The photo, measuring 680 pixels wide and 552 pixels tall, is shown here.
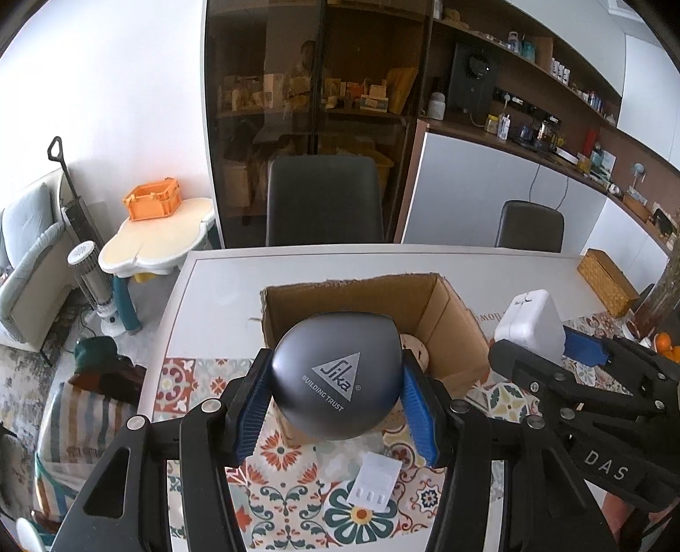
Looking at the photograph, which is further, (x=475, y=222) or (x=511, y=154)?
(x=475, y=222)

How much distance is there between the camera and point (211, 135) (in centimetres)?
87.9

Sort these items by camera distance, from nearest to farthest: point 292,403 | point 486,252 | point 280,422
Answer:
1. point 292,403
2. point 280,422
3. point 486,252

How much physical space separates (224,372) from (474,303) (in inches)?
19.77

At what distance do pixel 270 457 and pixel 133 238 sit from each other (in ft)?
4.126

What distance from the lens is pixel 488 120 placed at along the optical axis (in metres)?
1.133

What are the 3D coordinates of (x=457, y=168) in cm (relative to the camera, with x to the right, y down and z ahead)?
(48.9, -45.0, 98.5)

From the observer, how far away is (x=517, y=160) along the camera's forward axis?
963 millimetres

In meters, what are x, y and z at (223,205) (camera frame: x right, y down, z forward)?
(-0.530, -0.328, 1.127)

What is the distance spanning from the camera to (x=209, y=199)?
1320mm

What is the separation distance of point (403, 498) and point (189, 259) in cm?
62.4

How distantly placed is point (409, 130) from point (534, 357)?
3.706 feet

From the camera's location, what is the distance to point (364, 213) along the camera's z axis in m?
0.913

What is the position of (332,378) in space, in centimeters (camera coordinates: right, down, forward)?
(-0.3, 3.7, 9.4)

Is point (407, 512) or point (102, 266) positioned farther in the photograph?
point (102, 266)

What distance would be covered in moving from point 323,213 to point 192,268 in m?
0.476

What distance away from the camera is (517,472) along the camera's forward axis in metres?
0.050

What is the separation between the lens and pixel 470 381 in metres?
0.251

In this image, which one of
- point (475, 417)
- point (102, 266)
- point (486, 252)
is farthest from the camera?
point (102, 266)

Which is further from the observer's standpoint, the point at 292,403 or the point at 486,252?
the point at 486,252

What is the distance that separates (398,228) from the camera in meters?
1.256

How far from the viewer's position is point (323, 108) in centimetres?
91.0

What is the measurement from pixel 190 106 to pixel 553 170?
1.871 meters
